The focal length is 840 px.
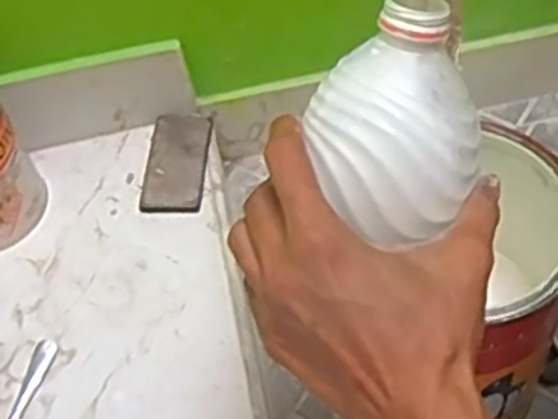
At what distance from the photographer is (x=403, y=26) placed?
1.202 feet

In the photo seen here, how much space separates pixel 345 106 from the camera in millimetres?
377

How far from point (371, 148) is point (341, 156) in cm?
1.4

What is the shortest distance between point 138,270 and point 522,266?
33.3 centimetres

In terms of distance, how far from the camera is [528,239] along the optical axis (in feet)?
2.207

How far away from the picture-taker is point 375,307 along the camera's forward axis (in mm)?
347

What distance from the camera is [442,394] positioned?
0.335 metres

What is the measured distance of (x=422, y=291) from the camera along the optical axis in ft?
1.156

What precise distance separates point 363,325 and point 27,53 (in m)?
0.540

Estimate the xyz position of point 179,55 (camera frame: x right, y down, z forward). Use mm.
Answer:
(-93, -145, 799)

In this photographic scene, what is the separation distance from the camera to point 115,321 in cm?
72.1

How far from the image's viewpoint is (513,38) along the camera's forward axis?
872mm

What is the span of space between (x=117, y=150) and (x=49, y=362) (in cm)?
23.2

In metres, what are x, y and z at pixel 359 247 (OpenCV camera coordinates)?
(0.034, 0.016, 0.354)

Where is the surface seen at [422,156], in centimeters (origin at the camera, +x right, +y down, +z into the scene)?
(6.4, -2.3, 37.1)

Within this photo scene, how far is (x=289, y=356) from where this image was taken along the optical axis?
14.82 inches
